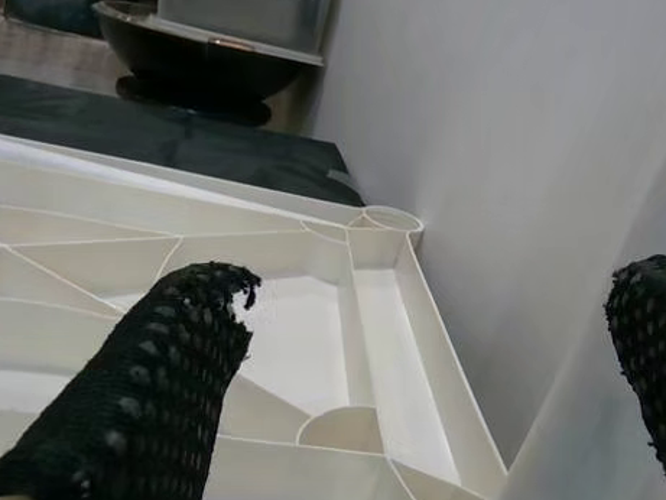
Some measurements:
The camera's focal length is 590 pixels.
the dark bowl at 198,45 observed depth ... 34.6 in
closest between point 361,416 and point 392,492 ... point 392,492
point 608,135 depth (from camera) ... 11.7 in
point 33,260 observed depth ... 12.7 in
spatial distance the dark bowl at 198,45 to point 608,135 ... 28.2 in
